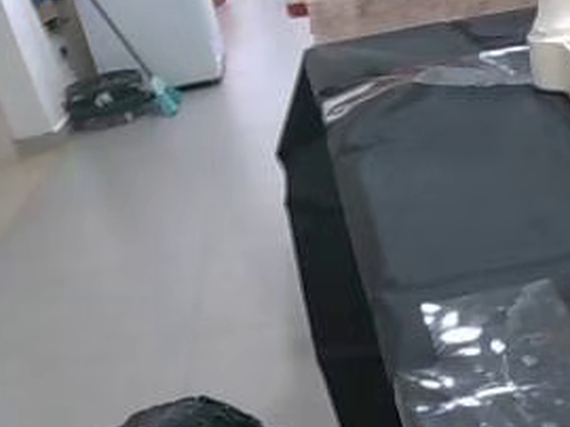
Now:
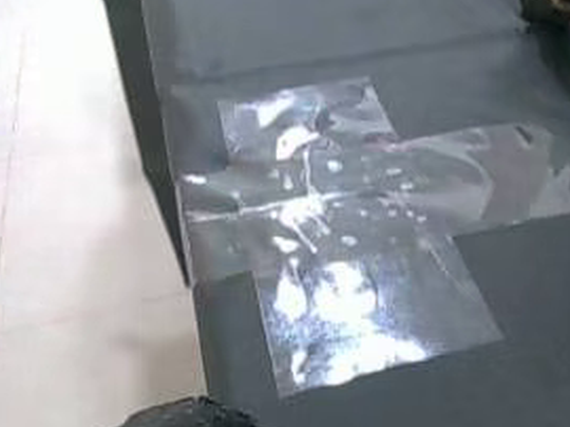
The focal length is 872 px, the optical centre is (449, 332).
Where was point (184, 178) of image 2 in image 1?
[400, 374]
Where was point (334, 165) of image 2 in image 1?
[528, 360]
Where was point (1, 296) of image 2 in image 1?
out of view
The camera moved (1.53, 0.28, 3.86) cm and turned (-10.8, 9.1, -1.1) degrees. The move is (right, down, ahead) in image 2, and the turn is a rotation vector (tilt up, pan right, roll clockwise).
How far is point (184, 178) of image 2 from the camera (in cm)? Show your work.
Match in image 1: (400, 374)
Lens distortion: small
With the camera's turn undone = (400, 374) rotated by (10.8, -9.1, 1.1) degrees = (258, 205)
Disparity in x = 258 - 184 = 74 px
Pixels from centre = 258 - 449 = -191 px
Depth = (focal length * move right - pixels from centre * move ahead) / disparity = (872 * 1.53 - (-191) * 3.86) / 74 = (1334.16 - (-737.26)) / 74 = 2071.42 / 74 = 28.0 cm
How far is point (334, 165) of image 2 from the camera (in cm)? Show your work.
Match in image 1: (528, 360)
Lens distortion: small
With the camera's turn undone = (528, 360) rotated by (10.8, -9.1, 1.1) degrees = (390, 194)
Disparity in x = 390 - 334 = 56 px
Pixels from centre = 390 - 449 = -59 px
Depth = (focal length * move right - pixels from centre * move ahead) / disparity = (872 * 1.53 - (-59) * 3.86) / 56 = (1334.16 - (-227.74)) / 56 = 1561.9 / 56 = 27.9 cm
